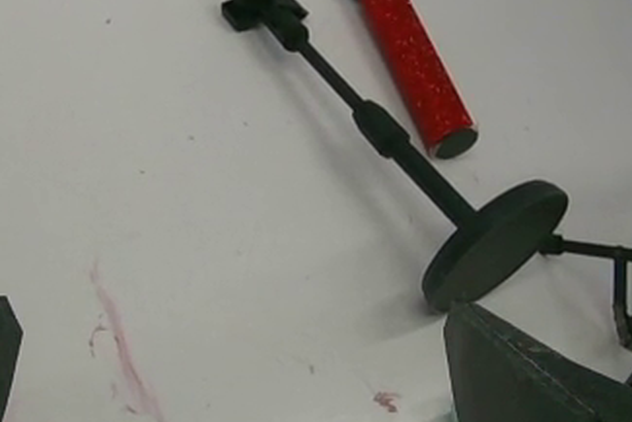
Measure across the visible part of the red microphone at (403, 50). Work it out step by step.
Actual size: about 4.0 cm
Opposite edges: (385, 60), (428, 39)
Size in the image = sqrt((428 - 385)^2 + (60 - 39)^2) = 48 px
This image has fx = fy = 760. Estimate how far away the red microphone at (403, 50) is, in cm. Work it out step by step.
Depth = focal length * actual size / size in the image = 760 * 4.0 / 48 = 63.3 cm
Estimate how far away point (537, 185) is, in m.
0.458
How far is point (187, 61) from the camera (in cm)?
59.0
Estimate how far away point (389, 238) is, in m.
0.544
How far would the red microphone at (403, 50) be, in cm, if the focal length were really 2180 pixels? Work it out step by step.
Depth = focal length * actual size / size in the image = 2180 * 4.0 / 48 = 181.7 cm
